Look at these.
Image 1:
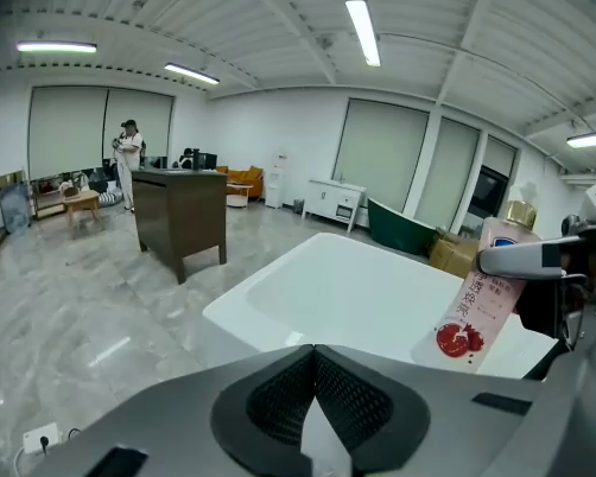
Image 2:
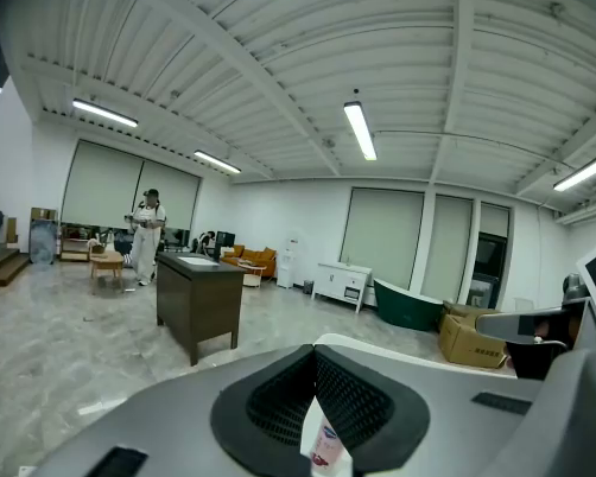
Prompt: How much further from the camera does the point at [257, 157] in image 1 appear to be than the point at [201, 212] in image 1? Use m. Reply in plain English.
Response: Close to 2.97 m.

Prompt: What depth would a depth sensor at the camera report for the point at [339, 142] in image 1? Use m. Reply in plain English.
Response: That's 3.34 m.

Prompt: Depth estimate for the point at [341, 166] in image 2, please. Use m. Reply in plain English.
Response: Maybe 3.69 m.

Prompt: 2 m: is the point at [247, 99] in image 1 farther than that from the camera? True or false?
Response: True.

